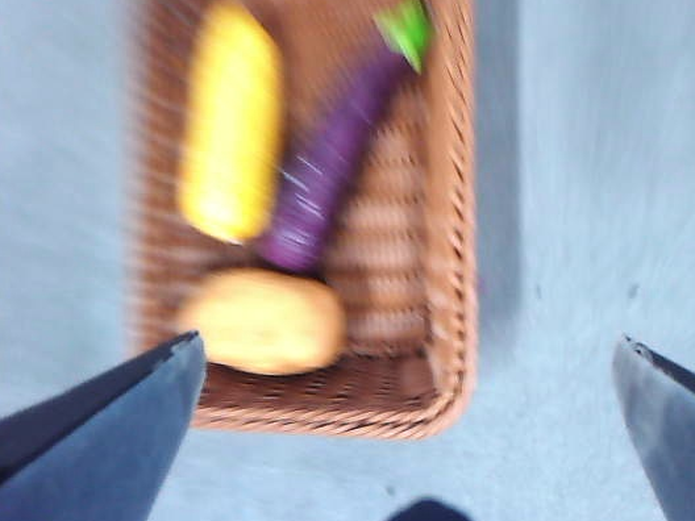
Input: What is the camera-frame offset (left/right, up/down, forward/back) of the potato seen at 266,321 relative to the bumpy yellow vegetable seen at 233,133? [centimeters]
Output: 2.6 centimeters right / 10.2 centimeters down / 2.9 centimeters back
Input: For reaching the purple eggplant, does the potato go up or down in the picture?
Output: up
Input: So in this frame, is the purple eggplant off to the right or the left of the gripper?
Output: left
